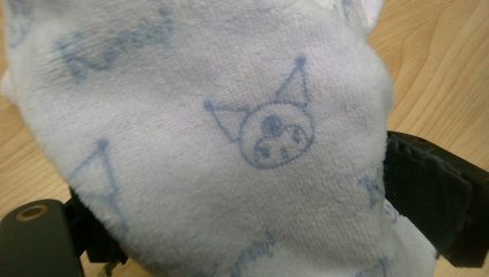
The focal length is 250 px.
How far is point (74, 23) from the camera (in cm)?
5.8
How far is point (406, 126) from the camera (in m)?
0.184
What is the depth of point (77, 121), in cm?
6.0
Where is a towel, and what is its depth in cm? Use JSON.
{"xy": [219, 133], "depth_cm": 6.7}
